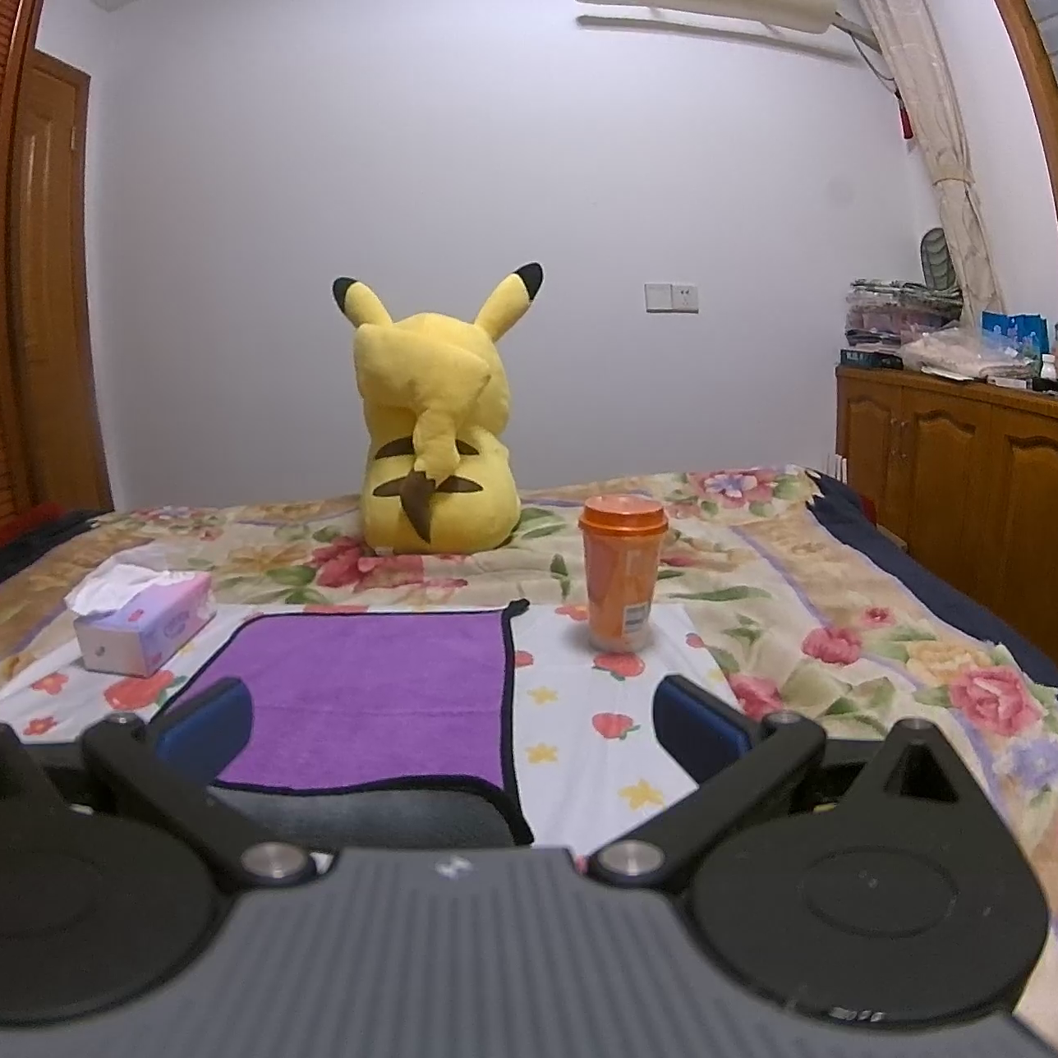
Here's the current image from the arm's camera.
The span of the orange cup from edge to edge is 6.5 cm.
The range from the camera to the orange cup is 51.8 cm.
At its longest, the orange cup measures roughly 14.4 cm.
